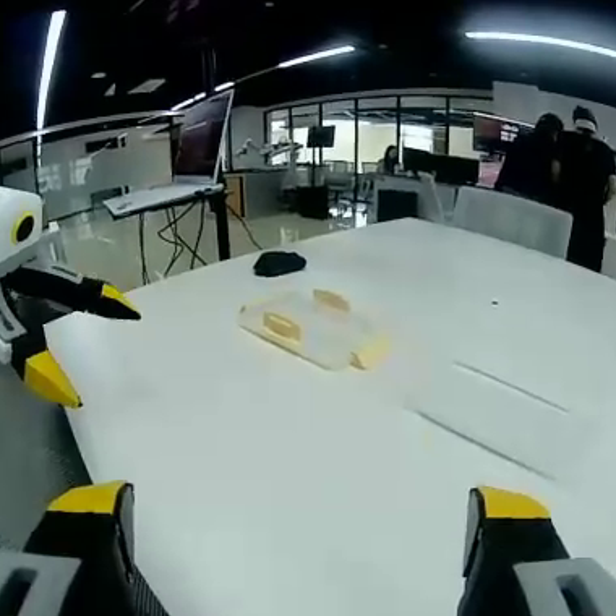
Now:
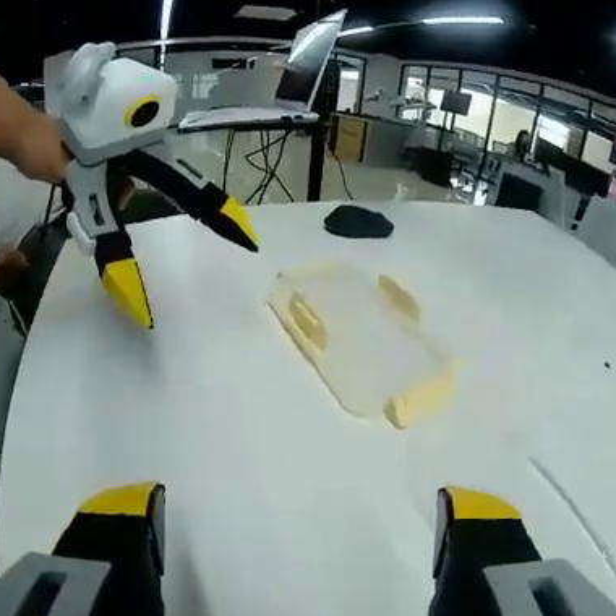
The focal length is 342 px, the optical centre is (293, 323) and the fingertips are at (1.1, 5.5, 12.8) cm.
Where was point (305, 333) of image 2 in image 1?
[281, 334]
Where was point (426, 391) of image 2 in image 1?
[373, 345]
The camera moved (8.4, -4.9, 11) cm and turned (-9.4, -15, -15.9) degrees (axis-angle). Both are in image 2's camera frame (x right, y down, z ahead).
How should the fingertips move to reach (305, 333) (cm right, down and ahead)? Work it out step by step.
Match in image 1: (281, 334)
Lens distortion: small
With the camera's turn undone = (281, 334) rotated by (9.4, 15, 15.9) degrees = (377, 286)
Parallax in x = 377 − 305 = 72 px
Pixels from centre = 377 − 293 = 84 px
Depth = (focal length × move right − pixels from centre × move ahead) ÷ parallax = (342 × 8.4 − 84 × 11) ÷ 72 = (2872.8 − 924) ÷ 72 = 1948.8 ÷ 72 = 27.1 cm
Right of the camera = (x − centre x) × depth ÷ focal length = (305 − 293) × 27.1 ÷ 342 = 1.0 cm
Down from the camera = (y − centre y) × depth ÷ focal length = (333 − 323) × 27.1 ÷ 342 = 0.8 cm
Offset = (right, down, depth) − fingertips = (1.0, 0.8, 27.1) − (1.1, 5.5, 12.8) = (-0.1, -4.7, 14.3) cm
Between the fingers? no
